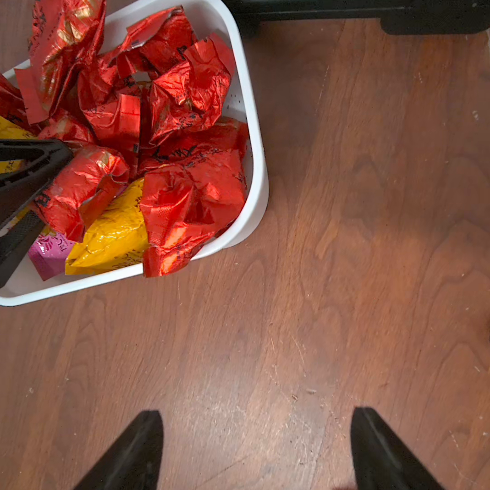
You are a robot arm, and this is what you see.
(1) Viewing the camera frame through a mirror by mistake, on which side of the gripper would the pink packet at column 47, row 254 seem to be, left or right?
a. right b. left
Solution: a
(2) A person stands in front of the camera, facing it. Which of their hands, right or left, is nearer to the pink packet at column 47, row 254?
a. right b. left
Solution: a
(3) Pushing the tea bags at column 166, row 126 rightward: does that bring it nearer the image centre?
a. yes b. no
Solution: a
